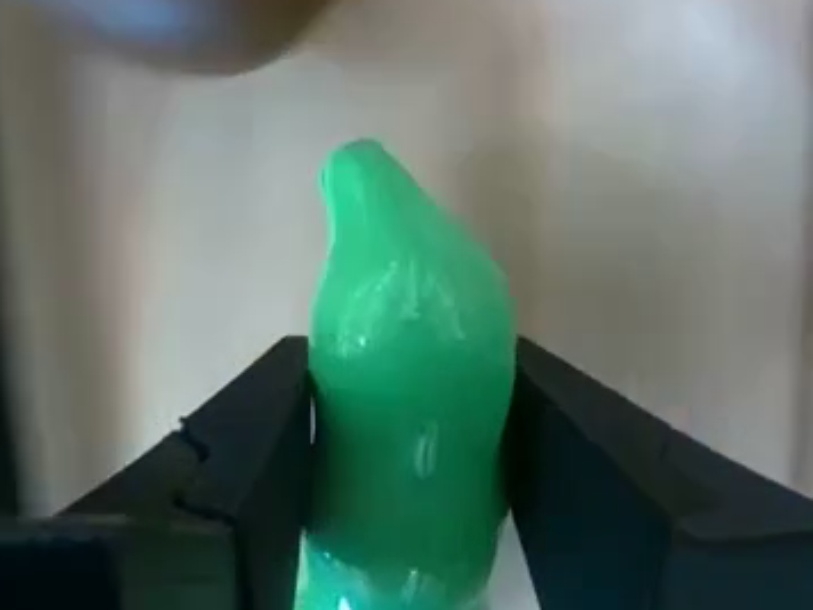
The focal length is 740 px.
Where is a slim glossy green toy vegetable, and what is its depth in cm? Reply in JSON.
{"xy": [403, 362], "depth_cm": 8.1}
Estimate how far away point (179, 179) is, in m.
0.126
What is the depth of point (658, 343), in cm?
11.2
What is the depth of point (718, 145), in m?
0.105
